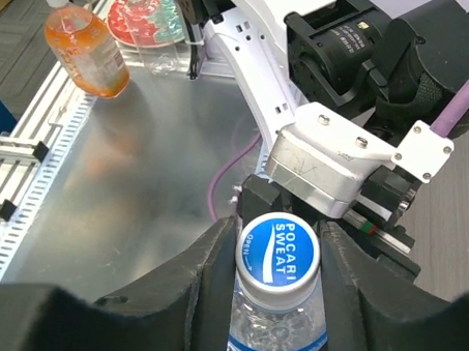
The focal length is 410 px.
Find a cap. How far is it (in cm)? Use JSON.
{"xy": [279, 244], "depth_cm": 13.7}
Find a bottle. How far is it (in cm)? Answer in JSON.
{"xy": [79, 37], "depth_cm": 65.5}
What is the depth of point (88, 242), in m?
0.631
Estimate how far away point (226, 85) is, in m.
0.788
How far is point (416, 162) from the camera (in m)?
0.161
